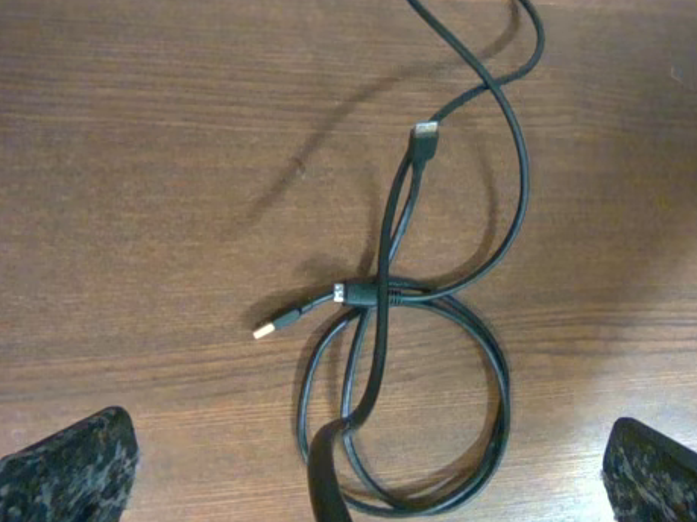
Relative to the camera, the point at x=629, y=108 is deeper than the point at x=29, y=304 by 0.069 m.
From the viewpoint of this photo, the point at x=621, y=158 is 0.365 m away.
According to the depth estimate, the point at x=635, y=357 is 0.346 m from the camera.
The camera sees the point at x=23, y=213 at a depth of 0.309 m.
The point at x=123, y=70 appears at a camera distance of 0.327 m.
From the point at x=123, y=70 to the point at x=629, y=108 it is 0.367 m.
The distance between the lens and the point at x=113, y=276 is 0.310 m.
